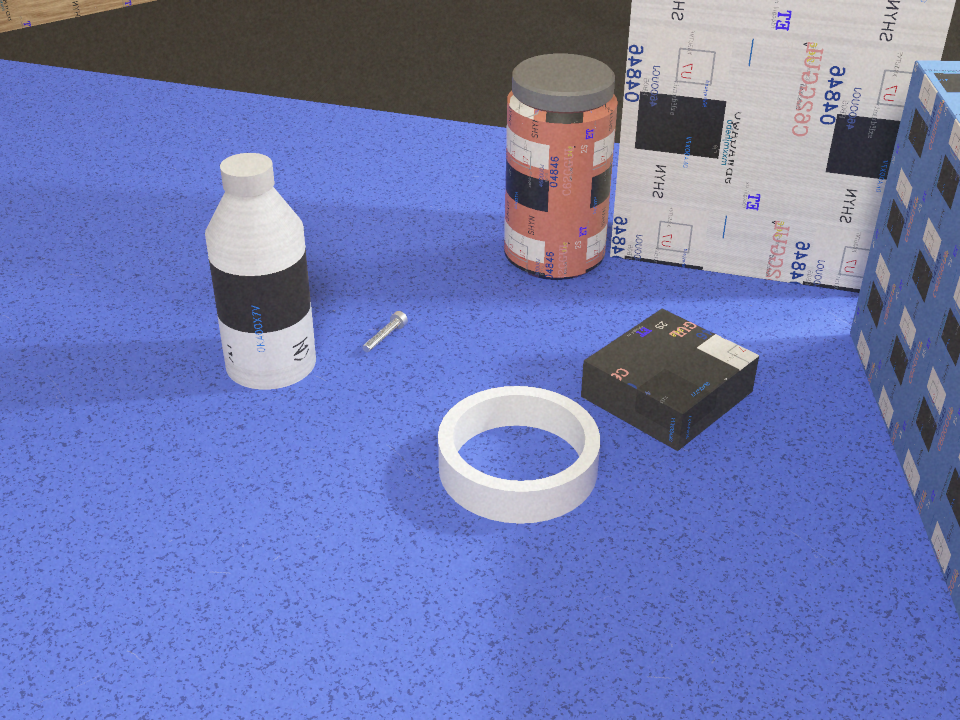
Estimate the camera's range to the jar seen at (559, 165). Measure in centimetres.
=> 78.4
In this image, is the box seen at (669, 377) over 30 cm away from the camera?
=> Yes.
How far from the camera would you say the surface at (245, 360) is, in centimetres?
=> 72.8
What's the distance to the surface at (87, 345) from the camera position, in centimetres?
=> 77.7
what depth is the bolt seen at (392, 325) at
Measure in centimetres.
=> 78.5
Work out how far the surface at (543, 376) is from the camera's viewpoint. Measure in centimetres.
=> 75.3
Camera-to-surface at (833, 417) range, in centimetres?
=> 72.1
